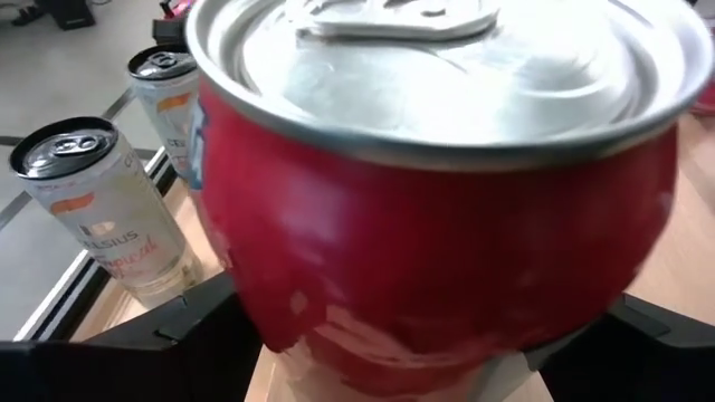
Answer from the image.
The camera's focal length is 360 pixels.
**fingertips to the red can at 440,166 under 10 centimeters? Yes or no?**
yes

